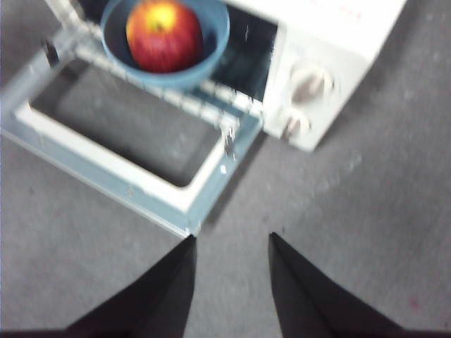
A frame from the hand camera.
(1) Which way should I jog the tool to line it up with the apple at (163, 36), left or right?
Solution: left
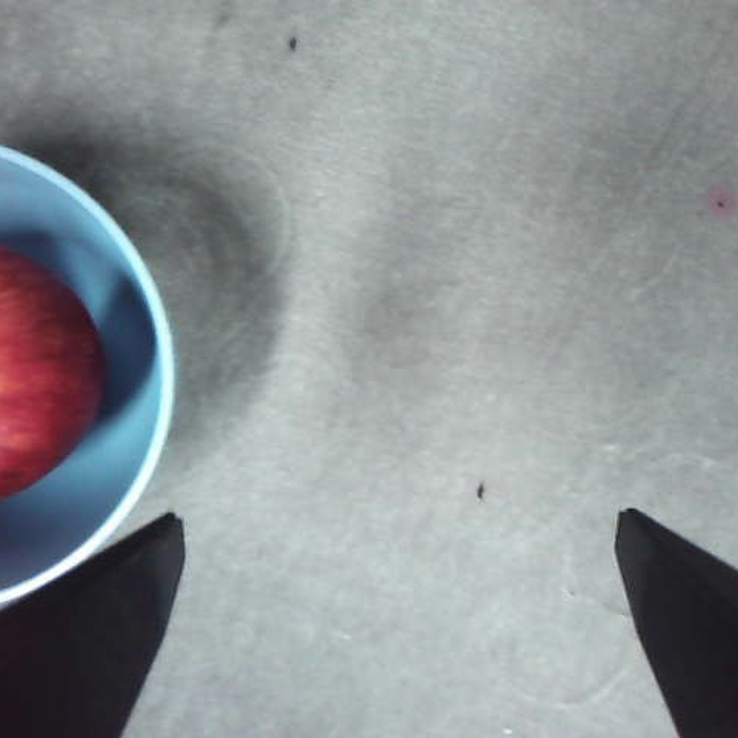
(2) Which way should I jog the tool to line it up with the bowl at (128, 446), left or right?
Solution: left
